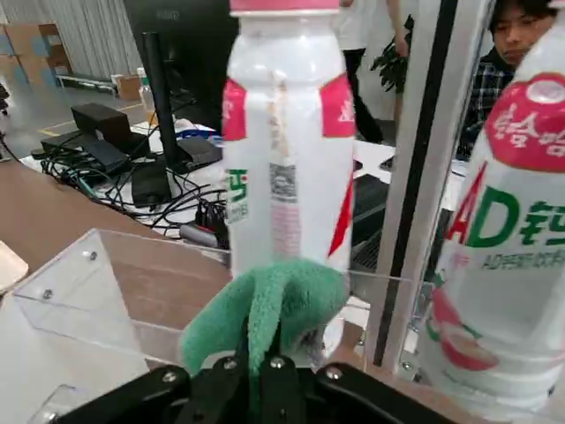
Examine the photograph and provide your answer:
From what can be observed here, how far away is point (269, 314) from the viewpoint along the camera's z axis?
13.4 centimetres

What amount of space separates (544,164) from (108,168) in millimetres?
860

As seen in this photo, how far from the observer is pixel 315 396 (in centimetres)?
10.0

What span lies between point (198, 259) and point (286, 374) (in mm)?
175

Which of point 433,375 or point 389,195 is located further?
point 389,195

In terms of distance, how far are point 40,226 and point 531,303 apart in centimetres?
78.3

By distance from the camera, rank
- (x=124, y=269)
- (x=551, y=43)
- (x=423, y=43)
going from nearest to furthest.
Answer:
(x=551, y=43) → (x=423, y=43) → (x=124, y=269)

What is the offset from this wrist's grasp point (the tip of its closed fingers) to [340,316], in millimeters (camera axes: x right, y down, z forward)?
(37, -2, 19)

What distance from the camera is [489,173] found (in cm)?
12.7

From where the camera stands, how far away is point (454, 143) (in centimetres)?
25.2

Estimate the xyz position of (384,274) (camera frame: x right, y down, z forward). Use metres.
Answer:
(0.096, 0.058, 0.326)

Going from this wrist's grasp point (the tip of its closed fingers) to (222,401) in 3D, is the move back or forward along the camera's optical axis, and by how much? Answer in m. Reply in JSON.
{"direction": "back", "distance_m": 0.073}

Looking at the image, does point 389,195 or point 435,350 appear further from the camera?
point 389,195

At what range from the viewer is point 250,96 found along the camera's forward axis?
122 millimetres

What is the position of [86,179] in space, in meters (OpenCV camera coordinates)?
(-0.467, -0.080, 0.806)

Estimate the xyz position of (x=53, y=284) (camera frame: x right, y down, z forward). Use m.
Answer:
(-0.162, 0.050, 0.238)

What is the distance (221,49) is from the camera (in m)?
0.72

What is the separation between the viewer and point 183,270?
0.892 feet

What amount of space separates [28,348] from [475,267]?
27.4 cm

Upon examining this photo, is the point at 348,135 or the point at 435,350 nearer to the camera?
the point at 348,135

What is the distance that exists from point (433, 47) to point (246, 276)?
19.1 cm

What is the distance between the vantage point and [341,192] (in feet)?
0.47

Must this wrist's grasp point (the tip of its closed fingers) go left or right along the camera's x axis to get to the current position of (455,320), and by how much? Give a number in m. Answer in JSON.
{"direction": "right", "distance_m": 0.088}

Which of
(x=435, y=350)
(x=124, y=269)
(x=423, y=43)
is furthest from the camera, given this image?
(x=124, y=269)

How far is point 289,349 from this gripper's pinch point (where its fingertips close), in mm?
13

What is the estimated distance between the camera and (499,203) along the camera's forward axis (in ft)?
0.41

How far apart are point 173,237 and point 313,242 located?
0.54 metres
